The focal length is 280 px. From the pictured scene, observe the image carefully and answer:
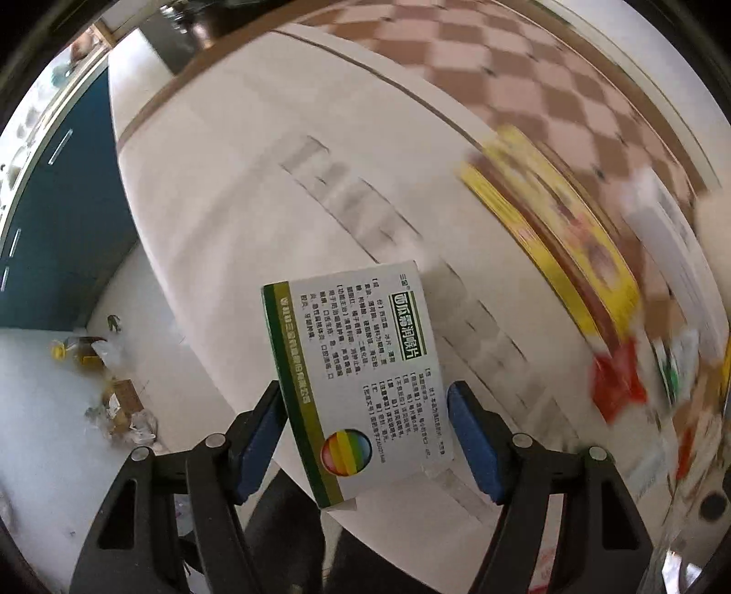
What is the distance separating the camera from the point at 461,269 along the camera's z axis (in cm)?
14.1

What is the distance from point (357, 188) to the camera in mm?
148

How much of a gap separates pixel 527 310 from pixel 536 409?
2.29 inches

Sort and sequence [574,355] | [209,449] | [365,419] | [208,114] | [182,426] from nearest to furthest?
[209,449]
[365,419]
[574,355]
[208,114]
[182,426]

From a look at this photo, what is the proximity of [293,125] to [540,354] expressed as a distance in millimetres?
211

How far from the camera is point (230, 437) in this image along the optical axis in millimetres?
73

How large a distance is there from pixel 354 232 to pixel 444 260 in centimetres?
5.0

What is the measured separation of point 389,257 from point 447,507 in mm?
150

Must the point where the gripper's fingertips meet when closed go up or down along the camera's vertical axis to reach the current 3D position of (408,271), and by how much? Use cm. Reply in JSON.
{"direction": "up", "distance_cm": 5.1}

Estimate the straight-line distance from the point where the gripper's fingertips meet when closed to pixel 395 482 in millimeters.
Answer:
64

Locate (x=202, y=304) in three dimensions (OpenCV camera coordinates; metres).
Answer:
(-0.099, -0.003, 0.149)

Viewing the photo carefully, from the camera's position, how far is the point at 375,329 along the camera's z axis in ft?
0.346

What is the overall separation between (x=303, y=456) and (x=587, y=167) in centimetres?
25.6

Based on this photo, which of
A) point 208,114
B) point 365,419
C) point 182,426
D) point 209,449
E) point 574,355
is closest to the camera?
point 209,449

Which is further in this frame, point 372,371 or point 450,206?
point 450,206

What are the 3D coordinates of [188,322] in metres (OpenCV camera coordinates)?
(-0.112, 0.008, 0.149)

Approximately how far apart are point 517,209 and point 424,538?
212 mm

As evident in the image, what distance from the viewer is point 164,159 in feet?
0.524

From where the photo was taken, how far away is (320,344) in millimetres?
99

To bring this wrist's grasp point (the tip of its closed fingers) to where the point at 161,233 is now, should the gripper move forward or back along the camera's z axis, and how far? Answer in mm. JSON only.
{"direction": "forward", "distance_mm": 24}

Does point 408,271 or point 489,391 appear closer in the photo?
point 408,271

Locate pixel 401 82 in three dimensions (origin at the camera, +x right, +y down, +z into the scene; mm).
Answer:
(25, -167, 153)

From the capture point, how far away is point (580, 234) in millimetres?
138

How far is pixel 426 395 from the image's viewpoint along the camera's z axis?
0.108m

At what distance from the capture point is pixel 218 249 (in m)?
0.150

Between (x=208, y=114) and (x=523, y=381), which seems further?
(x=208, y=114)

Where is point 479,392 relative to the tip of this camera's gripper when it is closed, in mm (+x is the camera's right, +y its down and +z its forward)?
(60, 9, 6)
